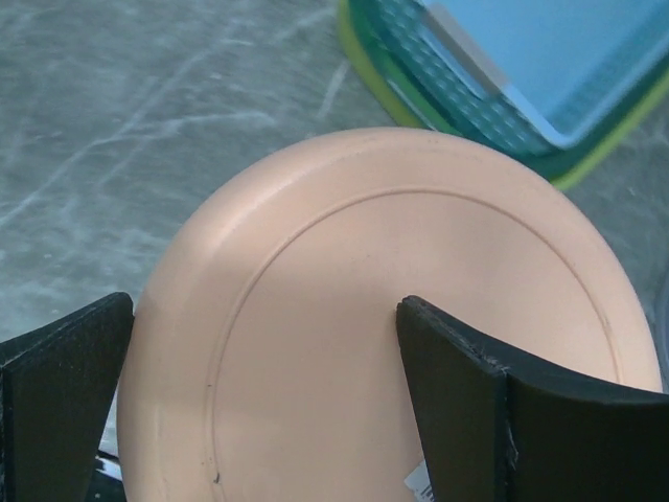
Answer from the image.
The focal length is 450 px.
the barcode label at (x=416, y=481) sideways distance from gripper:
1.9 inches to the right
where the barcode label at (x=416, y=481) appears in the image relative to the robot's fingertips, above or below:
below
